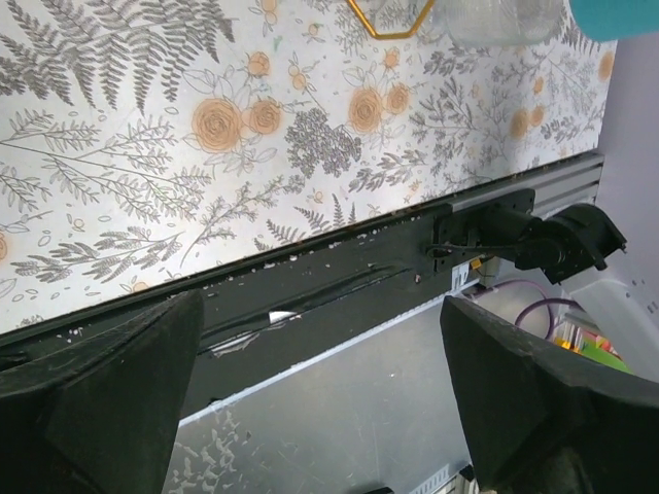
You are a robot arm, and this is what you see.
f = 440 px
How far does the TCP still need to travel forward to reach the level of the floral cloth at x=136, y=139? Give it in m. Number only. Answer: 0.174
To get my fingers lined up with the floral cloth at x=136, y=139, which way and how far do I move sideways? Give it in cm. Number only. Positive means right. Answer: -13.1
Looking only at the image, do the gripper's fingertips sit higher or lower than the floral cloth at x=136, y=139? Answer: lower
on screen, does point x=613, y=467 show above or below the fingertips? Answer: below
